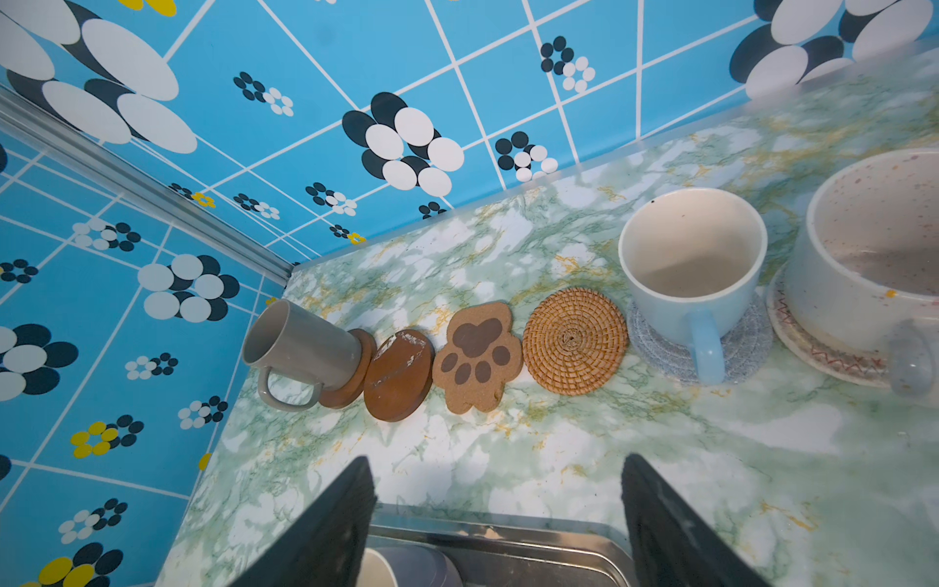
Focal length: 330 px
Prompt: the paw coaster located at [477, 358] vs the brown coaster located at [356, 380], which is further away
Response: the brown coaster

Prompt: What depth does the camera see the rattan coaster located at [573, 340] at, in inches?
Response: approx. 13.0in

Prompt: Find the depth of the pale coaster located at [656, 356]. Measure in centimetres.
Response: approx. 28.6cm

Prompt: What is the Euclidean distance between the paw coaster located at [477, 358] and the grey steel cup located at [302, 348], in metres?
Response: approx. 0.214m

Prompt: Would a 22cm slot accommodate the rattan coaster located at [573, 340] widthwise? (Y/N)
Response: Y

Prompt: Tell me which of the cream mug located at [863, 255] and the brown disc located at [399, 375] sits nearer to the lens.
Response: the cream mug

